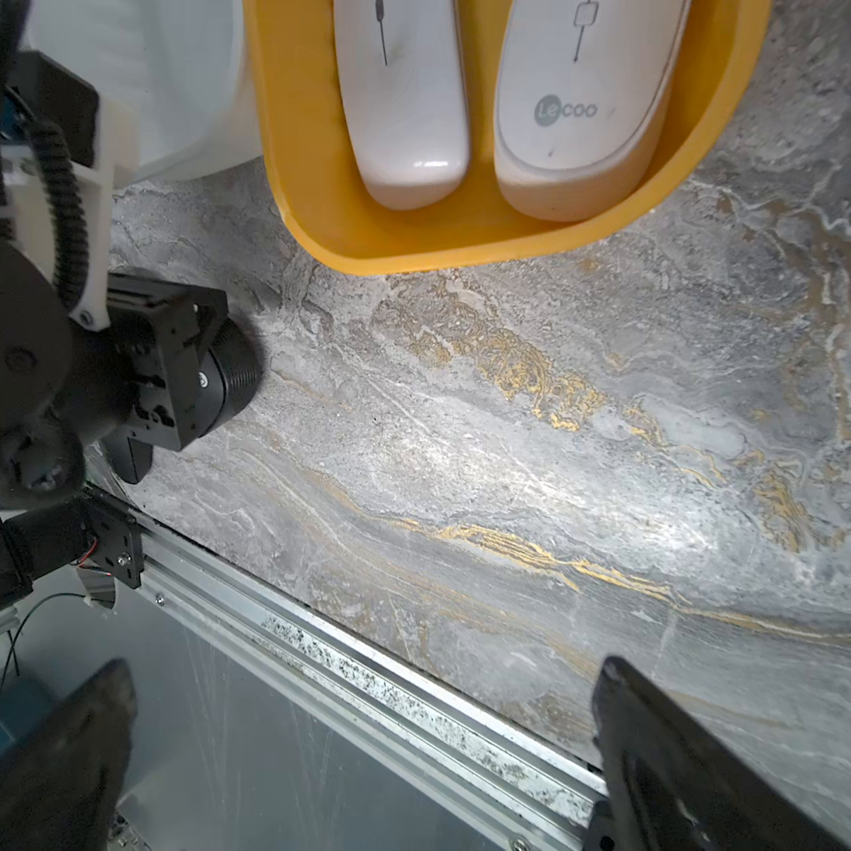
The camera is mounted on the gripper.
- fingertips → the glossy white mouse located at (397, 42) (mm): 212
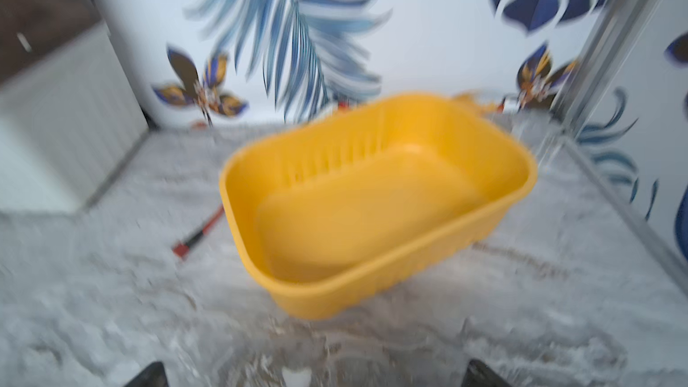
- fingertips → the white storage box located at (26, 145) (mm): 351
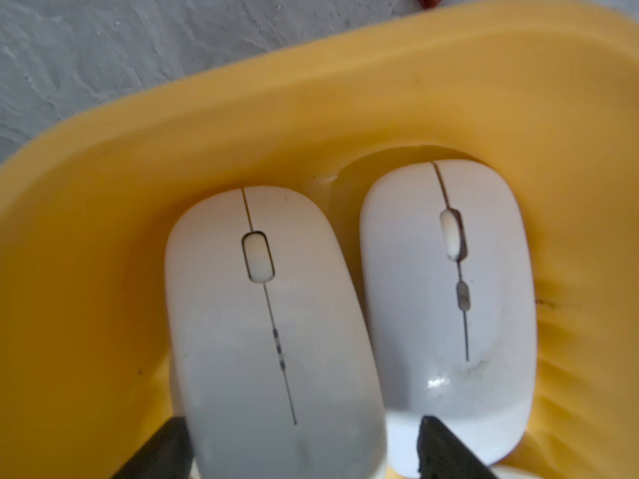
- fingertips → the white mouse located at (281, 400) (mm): 20
